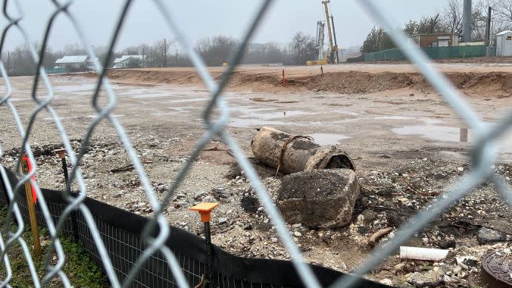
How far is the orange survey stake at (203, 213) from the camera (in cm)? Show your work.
Edge pixels: (190, 207), (217, 207)
True span ≈ 18.2 cm
Span in pixels = 217 − 190 = 27 px
Focal length ≈ 480 px
Distance = focal length × true span ÷ span in pixels = 480 × 18.2 ÷ 27 = 323.6 cm
